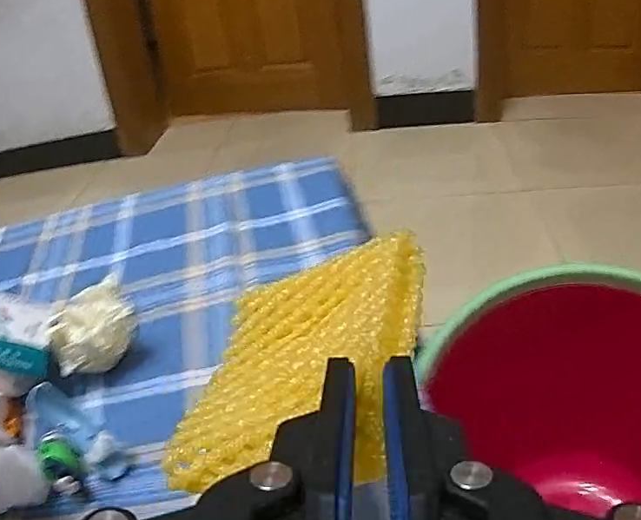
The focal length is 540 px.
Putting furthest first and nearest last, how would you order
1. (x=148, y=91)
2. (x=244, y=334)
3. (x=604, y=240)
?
(x=148, y=91)
(x=604, y=240)
(x=244, y=334)

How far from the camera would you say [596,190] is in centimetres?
138.7

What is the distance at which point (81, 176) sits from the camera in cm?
194.4

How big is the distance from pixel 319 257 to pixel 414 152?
139.5 centimetres

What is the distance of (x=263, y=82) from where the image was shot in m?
2.04

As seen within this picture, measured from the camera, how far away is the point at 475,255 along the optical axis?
4.082 feet

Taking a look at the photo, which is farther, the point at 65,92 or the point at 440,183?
the point at 65,92

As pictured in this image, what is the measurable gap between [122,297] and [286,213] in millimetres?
149

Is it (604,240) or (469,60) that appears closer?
(604,240)

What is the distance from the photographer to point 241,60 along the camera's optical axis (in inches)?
79.60

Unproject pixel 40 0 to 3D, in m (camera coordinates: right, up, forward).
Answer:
(-1.058, 0.937, 1.610)

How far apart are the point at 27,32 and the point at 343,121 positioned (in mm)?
1294

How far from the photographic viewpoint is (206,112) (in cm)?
217.2

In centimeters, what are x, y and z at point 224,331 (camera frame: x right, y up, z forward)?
(-6.1, -4.5, 33.3)

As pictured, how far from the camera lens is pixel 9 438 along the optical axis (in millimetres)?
246

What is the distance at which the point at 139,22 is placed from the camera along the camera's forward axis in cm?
188.1

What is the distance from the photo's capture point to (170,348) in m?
0.33

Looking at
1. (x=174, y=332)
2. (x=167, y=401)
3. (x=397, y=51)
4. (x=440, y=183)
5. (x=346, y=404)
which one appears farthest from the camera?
(x=397, y=51)

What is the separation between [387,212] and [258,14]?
40.00 inches

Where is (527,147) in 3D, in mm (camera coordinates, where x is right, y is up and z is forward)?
(675, 368, 1629)

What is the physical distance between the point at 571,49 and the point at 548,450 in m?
1.89

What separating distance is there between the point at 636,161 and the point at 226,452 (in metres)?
1.74
